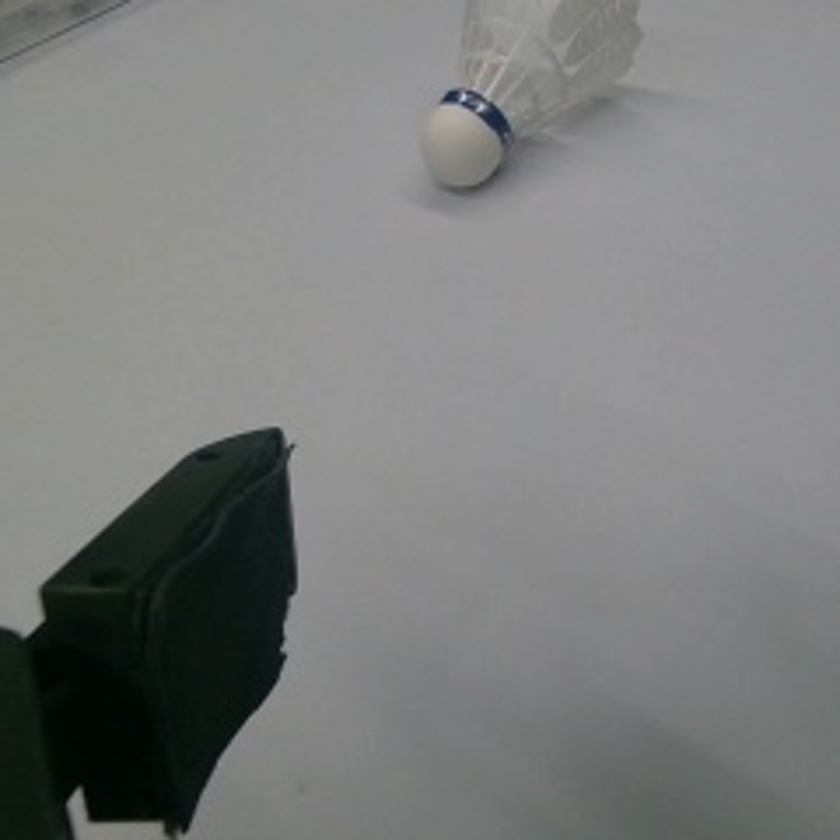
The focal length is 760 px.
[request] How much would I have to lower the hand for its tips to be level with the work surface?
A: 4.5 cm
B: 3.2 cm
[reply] A
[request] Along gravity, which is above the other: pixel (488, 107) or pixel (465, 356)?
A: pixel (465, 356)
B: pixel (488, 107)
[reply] B
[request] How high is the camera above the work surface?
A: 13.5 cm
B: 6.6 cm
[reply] A
